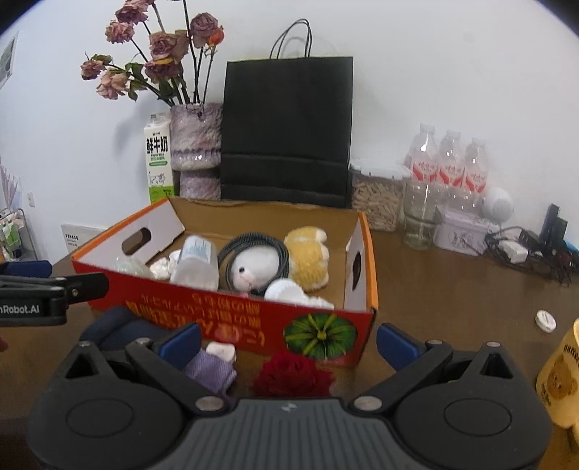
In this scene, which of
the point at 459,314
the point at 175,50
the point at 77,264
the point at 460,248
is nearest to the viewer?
the point at 77,264

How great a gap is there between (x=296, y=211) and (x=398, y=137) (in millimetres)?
316

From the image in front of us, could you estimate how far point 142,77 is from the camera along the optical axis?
0.439 metres

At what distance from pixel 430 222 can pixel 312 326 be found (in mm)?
344

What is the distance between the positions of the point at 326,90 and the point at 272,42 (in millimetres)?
229

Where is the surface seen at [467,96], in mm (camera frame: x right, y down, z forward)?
(386, -361, 409)

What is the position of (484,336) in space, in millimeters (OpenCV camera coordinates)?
(237, 91, 256)

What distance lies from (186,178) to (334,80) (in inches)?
14.77

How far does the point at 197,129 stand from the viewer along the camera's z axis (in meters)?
0.487

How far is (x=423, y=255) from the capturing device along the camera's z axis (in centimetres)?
43.4

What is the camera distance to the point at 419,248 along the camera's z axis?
1.478 ft

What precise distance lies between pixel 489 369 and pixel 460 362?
1.3 cm

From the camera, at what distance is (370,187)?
47.2 centimetres

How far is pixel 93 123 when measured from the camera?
659 millimetres

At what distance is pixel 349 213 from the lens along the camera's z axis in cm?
38.7

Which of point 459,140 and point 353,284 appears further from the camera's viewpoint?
point 459,140

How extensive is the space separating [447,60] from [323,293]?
559 millimetres

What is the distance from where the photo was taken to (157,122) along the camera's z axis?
52.6 centimetres

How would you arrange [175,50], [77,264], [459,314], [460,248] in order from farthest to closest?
1. [460,248]
2. [175,50]
3. [459,314]
4. [77,264]

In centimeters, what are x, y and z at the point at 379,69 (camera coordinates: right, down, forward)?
(19.0, -40.7, 44.2)

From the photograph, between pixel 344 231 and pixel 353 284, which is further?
pixel 344 231

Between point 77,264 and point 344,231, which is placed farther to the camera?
point 344,231

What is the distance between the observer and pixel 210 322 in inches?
8.97
